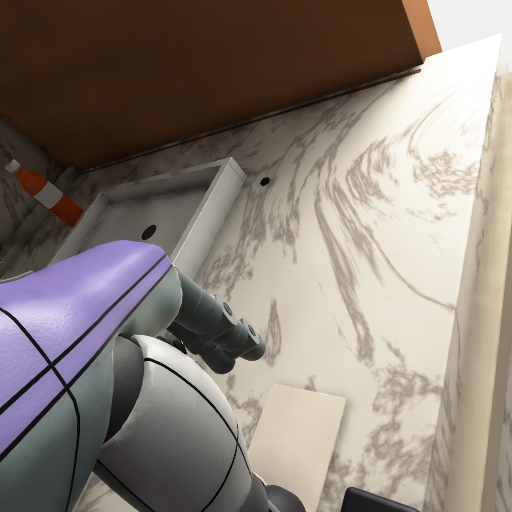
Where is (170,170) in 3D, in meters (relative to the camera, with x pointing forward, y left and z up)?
(1.095, 0.218, 0.218)

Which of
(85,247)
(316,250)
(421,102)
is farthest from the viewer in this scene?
(85,247)

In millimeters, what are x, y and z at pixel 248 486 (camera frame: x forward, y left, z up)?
(99, 2, -53)

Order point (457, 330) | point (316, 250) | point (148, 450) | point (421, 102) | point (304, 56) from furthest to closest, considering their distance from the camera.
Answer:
point (304, 56) → point (421, 102) → point (316, 250) → point (457, 330) → point (148, 450)

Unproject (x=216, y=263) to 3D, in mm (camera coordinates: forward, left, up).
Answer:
(738, 68, -13)

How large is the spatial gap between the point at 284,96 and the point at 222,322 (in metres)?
0.85

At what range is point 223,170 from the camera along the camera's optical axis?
811 mm

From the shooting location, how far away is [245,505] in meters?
0.10

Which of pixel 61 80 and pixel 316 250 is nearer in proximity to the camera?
pixel 316 250

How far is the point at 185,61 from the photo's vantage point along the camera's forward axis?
3.117 ft

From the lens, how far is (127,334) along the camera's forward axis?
0.10m

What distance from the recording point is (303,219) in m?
0.68

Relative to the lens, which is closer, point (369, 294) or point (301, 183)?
point (369, 294)

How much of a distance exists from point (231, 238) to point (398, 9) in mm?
466

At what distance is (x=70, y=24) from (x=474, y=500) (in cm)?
114.6

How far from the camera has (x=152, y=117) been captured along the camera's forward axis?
1.15m

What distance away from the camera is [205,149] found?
3.457ft

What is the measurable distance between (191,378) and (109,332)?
0.066ft

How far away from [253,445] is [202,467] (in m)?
0.42

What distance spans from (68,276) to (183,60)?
3.185 ft

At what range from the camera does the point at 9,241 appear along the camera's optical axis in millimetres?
1392

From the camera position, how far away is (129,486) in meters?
0.09

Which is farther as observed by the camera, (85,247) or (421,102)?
(85,247)
